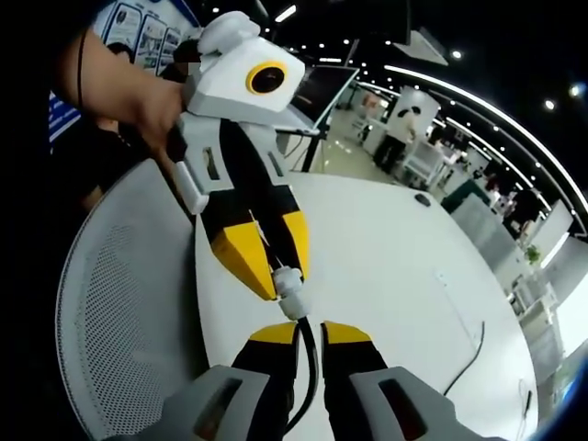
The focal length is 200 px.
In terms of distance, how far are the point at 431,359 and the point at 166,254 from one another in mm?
532

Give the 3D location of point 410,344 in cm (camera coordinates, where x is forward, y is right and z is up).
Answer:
(29.0, 21.1, -22.8)

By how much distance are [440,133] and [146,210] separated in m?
3.285

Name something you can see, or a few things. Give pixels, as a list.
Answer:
- cable (312,364)

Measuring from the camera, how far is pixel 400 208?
689 millimetres

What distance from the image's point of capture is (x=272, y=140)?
14.4 cm

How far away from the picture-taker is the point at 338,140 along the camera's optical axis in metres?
3.862

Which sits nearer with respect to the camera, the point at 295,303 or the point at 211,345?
the point at 295,303

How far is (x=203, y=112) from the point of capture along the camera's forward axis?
0.100m

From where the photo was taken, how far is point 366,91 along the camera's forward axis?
432.0cm

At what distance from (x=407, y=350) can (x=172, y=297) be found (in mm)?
418

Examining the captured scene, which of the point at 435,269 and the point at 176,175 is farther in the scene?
the point at 435,269

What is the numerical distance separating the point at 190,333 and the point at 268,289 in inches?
8.71

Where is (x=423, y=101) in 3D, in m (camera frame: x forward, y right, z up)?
(3.752, 3.322, 3.513)

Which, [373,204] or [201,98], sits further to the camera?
[373,204]

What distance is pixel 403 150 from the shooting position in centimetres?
293.1

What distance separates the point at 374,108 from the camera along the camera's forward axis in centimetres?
439.8

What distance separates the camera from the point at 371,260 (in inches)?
16.96
